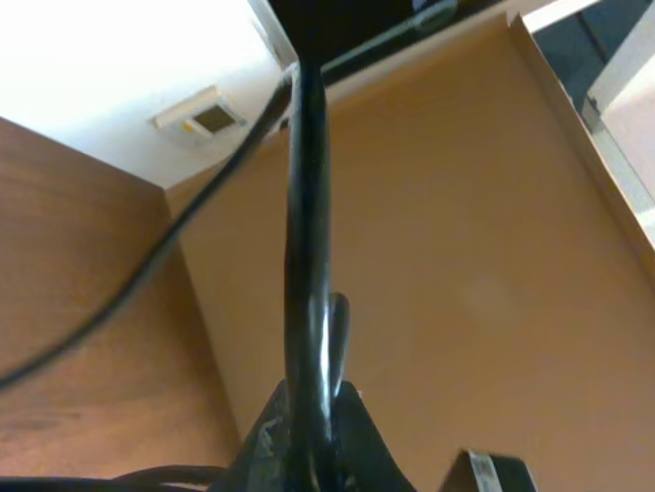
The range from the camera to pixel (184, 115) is 747 millimetres.
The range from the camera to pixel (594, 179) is 749 millimetres.
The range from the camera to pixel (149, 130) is 774 millimetres.
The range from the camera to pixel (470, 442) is 744 millimetres.
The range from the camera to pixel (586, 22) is 2925 millimetres.
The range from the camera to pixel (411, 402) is 782 millimetres.
